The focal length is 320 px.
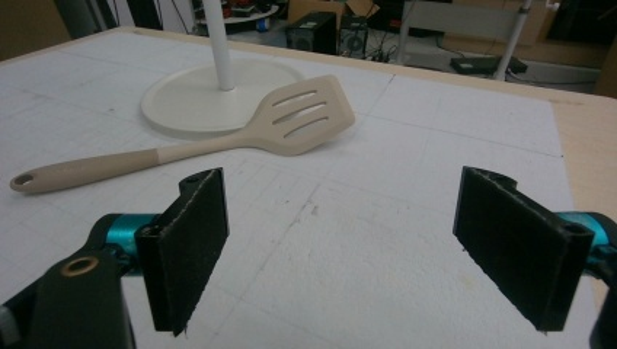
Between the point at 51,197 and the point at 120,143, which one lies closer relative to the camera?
the point at 51,197

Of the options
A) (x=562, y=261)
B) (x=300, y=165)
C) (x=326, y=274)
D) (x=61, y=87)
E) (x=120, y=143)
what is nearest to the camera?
(x=562, y=261)

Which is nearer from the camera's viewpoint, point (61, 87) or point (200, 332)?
point (200, 332)

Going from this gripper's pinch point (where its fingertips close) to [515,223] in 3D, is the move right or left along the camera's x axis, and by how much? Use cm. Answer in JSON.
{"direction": "right", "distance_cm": 4.1}

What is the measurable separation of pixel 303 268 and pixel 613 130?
37.3cm

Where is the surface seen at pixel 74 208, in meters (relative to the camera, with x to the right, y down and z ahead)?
(-0.194, 0.029, 0.261)

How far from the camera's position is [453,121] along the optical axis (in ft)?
1.165

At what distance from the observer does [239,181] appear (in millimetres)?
284

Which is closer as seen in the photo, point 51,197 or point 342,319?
point 342,319

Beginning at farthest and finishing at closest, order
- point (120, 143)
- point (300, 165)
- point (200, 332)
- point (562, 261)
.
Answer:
point (120, 143) → point (300, 165) → point (200, 332) → point (562, 261)

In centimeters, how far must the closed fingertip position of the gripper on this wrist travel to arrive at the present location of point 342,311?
10.9

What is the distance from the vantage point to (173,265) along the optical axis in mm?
68

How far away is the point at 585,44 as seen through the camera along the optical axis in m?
1.883

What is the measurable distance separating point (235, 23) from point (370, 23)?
4.119 feet

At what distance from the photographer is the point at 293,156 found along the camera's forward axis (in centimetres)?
31.0

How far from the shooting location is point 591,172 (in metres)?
0.285

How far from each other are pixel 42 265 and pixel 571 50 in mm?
2616

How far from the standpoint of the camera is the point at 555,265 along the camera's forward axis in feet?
0.210

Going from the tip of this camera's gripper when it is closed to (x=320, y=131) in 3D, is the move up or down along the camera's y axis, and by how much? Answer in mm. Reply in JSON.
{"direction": "up", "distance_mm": 48}

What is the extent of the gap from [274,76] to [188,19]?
8.221 ft

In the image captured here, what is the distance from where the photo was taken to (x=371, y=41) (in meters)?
2.500

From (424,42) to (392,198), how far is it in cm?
267.4

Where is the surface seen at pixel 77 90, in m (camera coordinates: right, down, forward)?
(-0.323, -0.117, 0.440)

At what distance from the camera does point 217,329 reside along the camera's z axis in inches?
7.19

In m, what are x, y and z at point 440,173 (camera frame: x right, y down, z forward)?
(0.120, 0.000, 0.286)

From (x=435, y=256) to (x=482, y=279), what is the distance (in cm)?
3.1

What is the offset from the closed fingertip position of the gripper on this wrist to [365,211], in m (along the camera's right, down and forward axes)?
(0.037, 0.023, 0.140)
